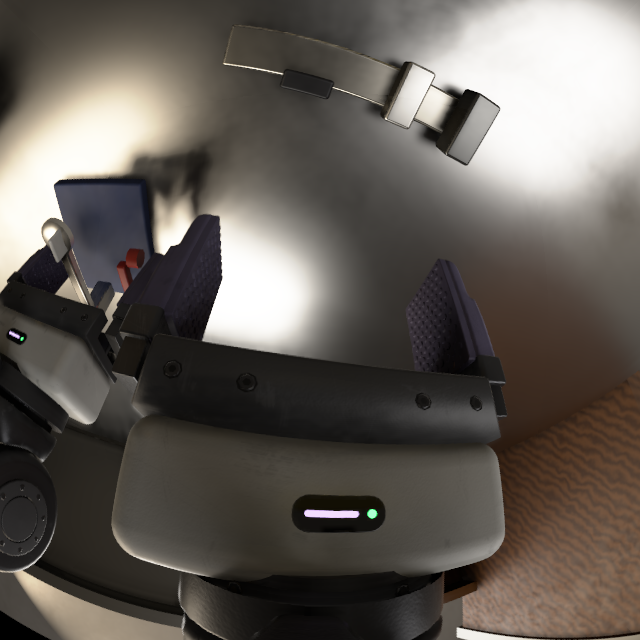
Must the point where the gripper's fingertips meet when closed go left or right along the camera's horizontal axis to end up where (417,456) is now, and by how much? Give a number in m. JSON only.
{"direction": "right", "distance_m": 0.020}

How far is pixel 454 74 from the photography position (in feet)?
0.373

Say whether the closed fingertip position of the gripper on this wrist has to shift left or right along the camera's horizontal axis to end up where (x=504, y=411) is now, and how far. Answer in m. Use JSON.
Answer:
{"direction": "right", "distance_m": 0.058}

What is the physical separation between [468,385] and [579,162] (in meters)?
0.226

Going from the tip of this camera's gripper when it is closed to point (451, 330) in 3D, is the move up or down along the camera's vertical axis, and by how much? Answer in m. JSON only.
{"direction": "down", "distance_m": 0.028}

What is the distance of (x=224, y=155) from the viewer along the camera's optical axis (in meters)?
0.159

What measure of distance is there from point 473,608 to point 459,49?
5.431 feet

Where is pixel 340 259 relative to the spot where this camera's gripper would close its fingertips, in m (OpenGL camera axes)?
(0.014, 0.024, -0.100)

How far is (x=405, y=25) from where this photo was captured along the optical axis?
0.309 feet

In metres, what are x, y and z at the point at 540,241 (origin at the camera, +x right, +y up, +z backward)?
(0.199, 0.071, -0.203)

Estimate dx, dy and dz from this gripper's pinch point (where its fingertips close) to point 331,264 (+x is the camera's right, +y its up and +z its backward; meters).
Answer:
(0.007, 0.021, -0.104)

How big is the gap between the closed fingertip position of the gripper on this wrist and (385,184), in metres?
0.092

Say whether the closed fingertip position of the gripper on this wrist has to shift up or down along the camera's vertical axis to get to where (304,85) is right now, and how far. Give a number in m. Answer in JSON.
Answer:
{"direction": "up", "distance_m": 0.100}

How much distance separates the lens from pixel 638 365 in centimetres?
45.2

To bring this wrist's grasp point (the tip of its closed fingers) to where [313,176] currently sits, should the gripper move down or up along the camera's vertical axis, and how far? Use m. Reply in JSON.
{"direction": "up", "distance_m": 0.069}

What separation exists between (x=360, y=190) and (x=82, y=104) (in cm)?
21.0

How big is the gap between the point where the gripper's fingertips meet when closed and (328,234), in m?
0.091

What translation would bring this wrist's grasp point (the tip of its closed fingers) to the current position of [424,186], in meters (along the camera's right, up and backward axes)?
(0.069, 0.068, -0.048)

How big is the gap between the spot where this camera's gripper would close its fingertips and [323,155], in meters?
0.086

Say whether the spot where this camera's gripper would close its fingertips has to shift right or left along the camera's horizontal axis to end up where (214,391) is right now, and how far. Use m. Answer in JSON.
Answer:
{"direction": "left", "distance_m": 0.026}
